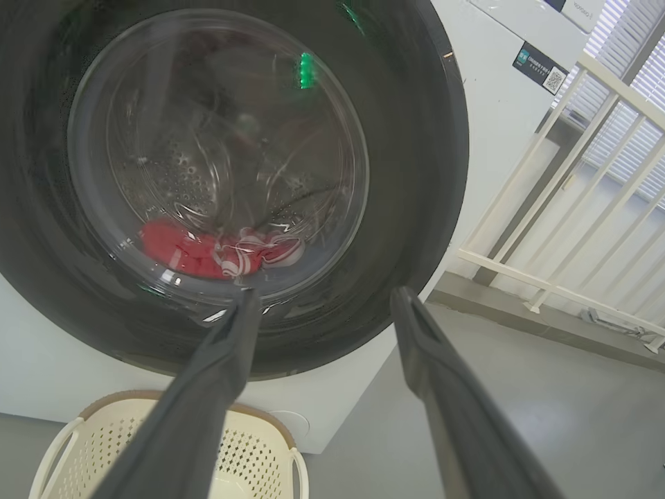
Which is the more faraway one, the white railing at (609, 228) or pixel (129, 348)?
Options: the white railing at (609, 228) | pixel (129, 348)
the white railing at (609, 228)
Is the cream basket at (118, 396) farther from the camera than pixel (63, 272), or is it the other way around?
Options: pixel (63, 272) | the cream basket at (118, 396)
the cream basket at (118, 396)
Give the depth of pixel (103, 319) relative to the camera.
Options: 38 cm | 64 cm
38 cm
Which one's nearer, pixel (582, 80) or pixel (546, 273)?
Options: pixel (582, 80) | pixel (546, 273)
pixel (582, 80)
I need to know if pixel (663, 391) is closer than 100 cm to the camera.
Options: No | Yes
No
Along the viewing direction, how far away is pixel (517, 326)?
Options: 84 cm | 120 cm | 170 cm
170 cm
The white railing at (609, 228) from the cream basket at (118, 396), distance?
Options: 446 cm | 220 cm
220 cm
